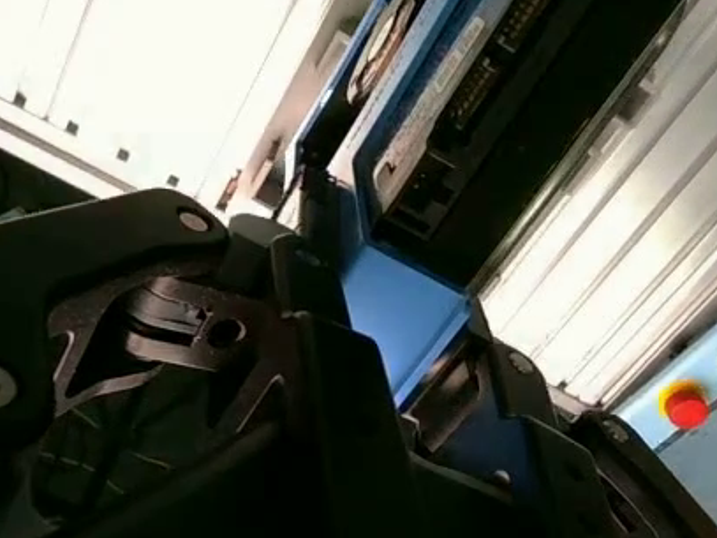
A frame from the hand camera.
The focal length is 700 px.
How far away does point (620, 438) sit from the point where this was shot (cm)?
I'd say 12.3 cm.

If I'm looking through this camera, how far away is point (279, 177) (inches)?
About 19.4 in.

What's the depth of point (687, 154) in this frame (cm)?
Looks like 50.3 cm.

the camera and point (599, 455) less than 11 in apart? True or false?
true

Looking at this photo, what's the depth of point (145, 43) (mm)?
About 463 mm from the camera.

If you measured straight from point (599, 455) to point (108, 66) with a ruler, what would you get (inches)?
Around 17.4 in.

